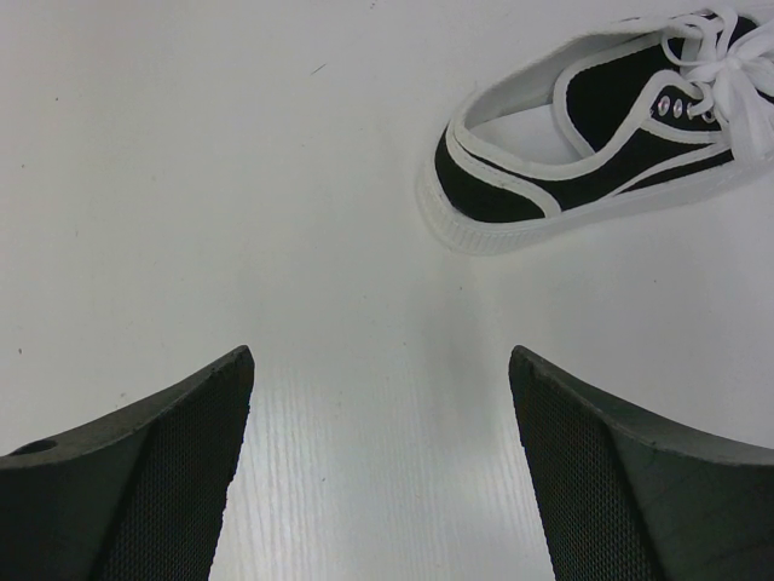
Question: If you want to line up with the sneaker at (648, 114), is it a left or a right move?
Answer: Right

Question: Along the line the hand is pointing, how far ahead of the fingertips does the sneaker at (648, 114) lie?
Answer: Approximately 12.0 cm

